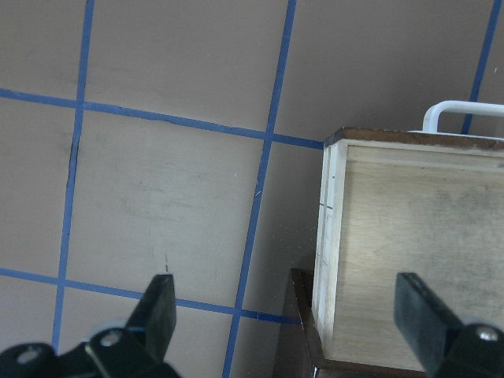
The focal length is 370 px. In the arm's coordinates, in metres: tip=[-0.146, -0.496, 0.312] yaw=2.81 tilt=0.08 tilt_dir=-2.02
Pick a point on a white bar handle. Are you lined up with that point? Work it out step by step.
White bar handle: pixel (453, 106)
Going straight down, the gripper lands at: (271, 187)
Offset right in the picture ≈ 0.180 m
Offset up in the picture ≈ 0.089 m
Picture right, in the arm's axes = (cos(yaw), sin(yaw)) = (cos(2.81), sin(2.81)) = (-0.946, 0.326)
Picture up, in the arm's axes = (-sin(yaw), cos(yaw)) = (-0.326, -0.946)
Move = offset right × picture right + offset up × picture up = 0.180 × (-0.946, 0.326) + 0.089 × (-0.326, -0.946) = (-0.199, -0.026) m
New position = tip + move = (-0.146, -0.496) + (-0.199, -0.026) = (-0.345, -0.522) m
Length of the move = √((-0.199)² + (-0.026)²) = 0.201 m
Lined up (within 0.02 m)? 0.201 ≥ 0.02, so no
